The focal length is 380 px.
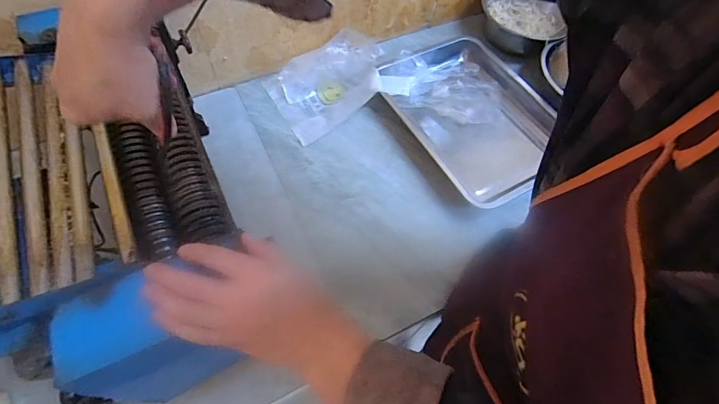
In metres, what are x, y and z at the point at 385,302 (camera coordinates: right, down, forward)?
(0.043, 0.166, 0.621)

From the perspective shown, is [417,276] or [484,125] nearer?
[417,276]

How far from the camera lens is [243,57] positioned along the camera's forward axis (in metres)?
0.79

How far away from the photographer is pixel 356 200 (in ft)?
2.28

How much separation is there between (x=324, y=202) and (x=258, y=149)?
18.0cm

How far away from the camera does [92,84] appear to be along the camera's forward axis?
0.854 ft

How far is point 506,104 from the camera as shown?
2.648 feet

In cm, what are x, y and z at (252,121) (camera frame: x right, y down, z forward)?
(-22.3, -16.7, 78.4)

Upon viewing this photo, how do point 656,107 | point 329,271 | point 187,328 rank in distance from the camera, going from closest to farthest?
point 656,107 < point 187,328 < point 329,271

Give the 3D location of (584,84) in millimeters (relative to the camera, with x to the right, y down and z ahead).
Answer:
(158, -82, 265)

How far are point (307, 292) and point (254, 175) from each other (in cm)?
43.1

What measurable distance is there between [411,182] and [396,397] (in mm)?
478

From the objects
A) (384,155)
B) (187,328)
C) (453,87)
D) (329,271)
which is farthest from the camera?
(453,87)

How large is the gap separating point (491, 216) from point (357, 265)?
0.25m

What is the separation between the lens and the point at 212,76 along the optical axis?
2.618 ft

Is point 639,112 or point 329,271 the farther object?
point 329,271

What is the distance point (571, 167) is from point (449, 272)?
0.40 m

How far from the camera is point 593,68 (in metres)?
0.26

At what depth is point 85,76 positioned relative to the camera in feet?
0.85

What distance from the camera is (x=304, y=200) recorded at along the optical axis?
689 millimetres

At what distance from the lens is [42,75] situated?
0.50 m

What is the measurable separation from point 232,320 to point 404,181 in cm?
46.2

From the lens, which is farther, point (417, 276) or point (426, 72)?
point (426, 72)
